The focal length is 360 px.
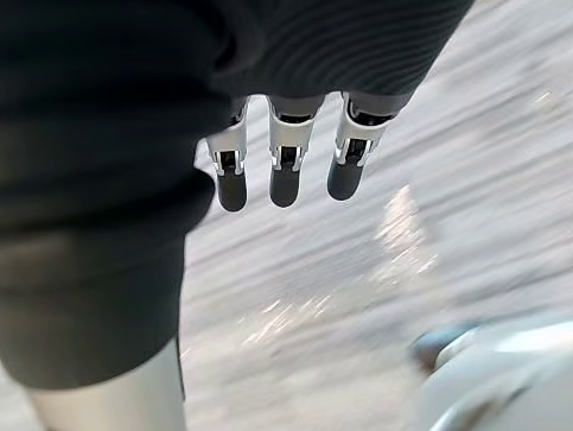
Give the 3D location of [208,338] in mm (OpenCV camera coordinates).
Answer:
(-139, 222, 625)

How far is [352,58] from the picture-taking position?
83 millimetres

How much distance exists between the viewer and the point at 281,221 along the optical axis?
611 millimetres

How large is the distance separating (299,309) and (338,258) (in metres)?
0.104

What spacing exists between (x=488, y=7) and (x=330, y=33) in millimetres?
641

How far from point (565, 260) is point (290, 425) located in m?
0.451

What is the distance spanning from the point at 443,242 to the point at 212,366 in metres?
0.426

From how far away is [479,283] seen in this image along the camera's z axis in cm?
51.2

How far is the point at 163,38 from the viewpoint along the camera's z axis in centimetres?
4.6

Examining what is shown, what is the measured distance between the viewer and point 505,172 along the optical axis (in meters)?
0.525

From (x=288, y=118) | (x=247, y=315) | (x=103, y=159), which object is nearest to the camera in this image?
(x=103, y=159)

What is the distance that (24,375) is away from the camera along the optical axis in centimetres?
5.3

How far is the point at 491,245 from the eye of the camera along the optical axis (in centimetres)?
51.5

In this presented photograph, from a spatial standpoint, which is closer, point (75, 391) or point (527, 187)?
point (75, 391)

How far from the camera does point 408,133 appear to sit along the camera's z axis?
1.875ft

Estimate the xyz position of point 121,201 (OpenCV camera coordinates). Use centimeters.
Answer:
(-2.4, -0.2, 5.1)

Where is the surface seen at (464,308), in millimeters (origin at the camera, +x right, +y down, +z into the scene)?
(244, 129, 511)

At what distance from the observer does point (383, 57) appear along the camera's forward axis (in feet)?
0.280

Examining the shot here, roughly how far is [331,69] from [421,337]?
51.3 cm

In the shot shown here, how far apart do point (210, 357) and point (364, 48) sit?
24.75 inches

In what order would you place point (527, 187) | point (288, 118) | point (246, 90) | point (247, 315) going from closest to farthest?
point (246, 90), point (288, 118), point (527, 187), point (247, 315)

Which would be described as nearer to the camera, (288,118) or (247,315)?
(288,118)

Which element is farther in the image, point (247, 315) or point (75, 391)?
point (247, 315)
